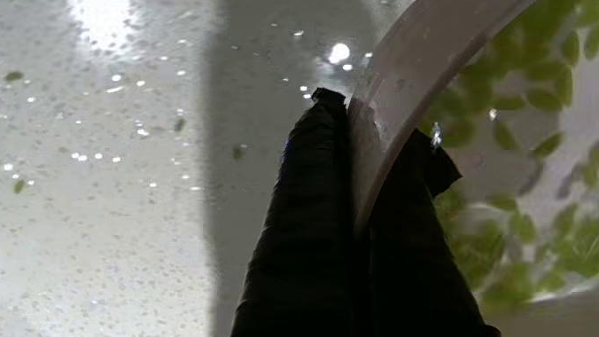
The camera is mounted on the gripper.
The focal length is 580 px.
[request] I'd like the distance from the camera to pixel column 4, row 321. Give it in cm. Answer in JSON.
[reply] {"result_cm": 33.8}
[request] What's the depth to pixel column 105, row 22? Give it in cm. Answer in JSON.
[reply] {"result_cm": 27.2}
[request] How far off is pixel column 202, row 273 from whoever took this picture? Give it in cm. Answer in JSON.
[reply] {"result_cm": 36.1}
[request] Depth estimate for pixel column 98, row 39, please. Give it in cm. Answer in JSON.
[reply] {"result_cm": 27.4}
